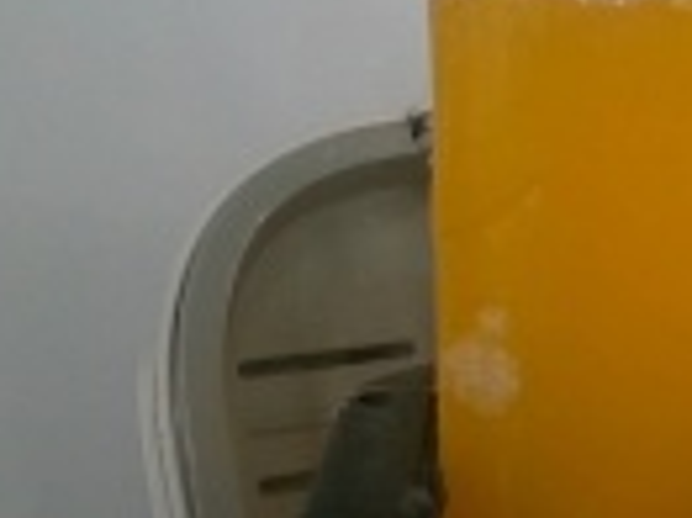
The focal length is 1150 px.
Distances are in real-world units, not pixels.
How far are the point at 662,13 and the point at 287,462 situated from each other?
89mm

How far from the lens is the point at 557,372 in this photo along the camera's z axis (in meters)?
0.083

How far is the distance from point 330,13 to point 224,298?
0.274ft

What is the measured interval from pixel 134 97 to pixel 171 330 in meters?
0.077

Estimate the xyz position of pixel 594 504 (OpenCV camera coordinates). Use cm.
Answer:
(1.8, 1.8, 8.1)

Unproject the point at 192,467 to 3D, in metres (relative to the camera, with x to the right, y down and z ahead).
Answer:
(-0.019, 0.026, 0.145)

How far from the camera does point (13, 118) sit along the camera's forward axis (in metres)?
0.216

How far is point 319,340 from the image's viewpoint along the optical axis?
16.4cm

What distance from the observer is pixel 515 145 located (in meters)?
0.084

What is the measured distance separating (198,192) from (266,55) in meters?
0.028

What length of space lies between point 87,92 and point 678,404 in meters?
0.157

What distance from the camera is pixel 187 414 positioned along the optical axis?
14.7cm

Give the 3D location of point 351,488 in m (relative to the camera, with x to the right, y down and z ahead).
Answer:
(0.001, 0.017, 0.085)

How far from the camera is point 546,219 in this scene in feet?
0.274

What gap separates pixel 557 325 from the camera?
8.3cm

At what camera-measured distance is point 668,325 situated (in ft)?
0.267

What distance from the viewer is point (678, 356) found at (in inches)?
3.19
